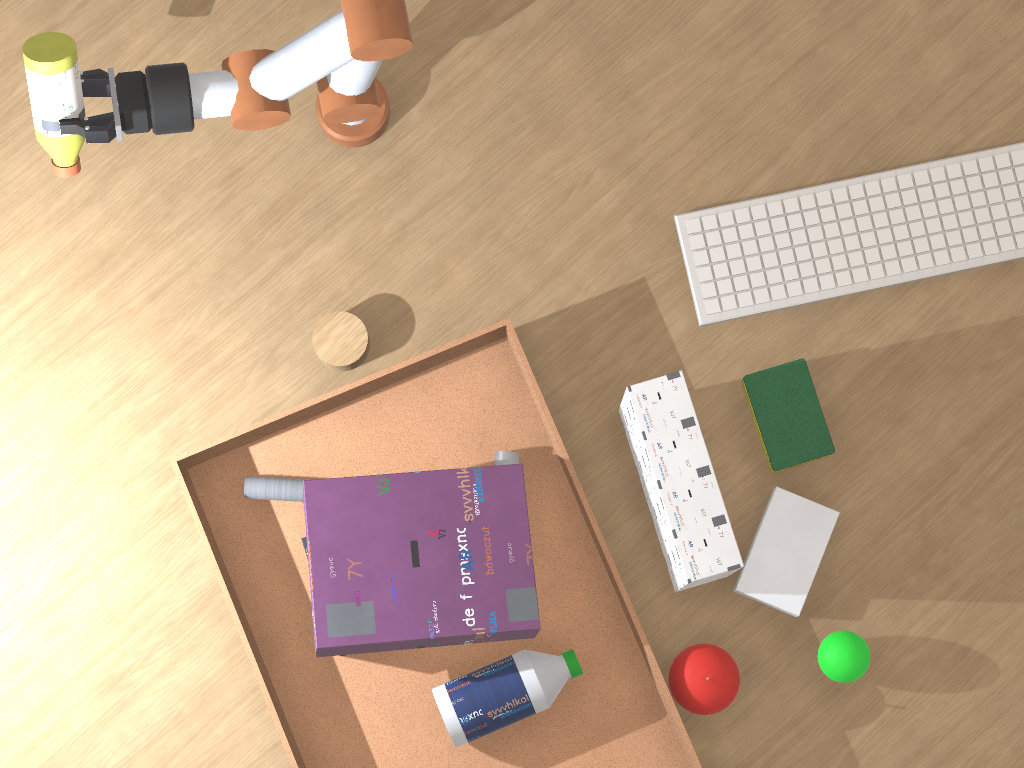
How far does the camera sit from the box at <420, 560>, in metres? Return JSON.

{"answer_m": 2.1}

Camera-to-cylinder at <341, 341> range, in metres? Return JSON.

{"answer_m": 2.3}

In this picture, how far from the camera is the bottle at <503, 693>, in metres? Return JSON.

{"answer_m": 2.2}

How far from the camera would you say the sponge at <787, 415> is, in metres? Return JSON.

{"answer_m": 2.3}

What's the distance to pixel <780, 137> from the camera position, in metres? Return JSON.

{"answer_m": 2.3}

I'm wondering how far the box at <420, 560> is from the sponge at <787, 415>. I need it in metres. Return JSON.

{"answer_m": 0.4}

